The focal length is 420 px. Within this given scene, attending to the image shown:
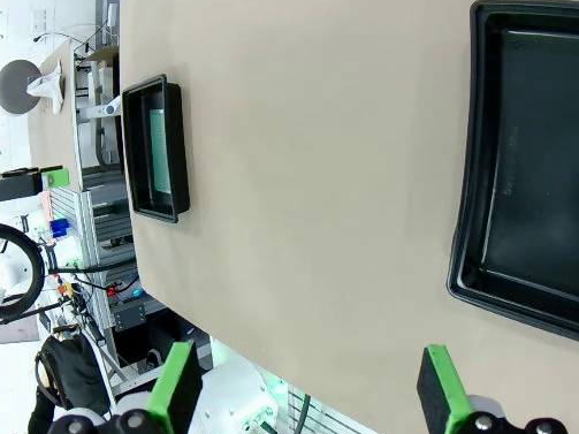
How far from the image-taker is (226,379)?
2.370 feet

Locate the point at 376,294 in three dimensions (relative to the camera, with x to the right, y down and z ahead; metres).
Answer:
(0.074, 0.065, 0.341)

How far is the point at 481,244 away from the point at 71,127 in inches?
58.76

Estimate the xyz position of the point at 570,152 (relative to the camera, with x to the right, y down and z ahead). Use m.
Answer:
(0.168, -0.041, 0.206)

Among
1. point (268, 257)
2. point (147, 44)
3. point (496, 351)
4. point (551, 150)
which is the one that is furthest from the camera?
point (147, 44)

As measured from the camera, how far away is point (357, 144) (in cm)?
32.6

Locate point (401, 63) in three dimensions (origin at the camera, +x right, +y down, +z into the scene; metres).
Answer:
(0.081, -0.114, 0.282)

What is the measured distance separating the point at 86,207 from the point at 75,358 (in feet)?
2.160

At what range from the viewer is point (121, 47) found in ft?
2.035

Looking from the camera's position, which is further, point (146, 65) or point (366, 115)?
point (146, 65)

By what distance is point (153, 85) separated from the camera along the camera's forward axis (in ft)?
1.651

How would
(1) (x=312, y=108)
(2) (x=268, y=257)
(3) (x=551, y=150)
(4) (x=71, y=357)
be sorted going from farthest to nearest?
(4) (x=71, y=357) > (2) (x=268, y=257) > (1) (x=312, y=108) > (3) (x=551, y=150)

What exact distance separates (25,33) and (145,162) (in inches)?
111.75

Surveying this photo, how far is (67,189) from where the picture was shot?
1571 mm

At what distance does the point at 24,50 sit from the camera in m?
2.444

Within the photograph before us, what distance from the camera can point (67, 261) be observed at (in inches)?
59.97

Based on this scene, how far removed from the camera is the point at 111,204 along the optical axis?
88.44 inches

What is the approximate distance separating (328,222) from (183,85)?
276 millimetres

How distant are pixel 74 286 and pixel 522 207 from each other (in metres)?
1.823

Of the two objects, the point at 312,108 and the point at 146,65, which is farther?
the point at 146,65

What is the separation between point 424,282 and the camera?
0.305 metres

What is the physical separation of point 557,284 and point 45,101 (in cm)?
202.4
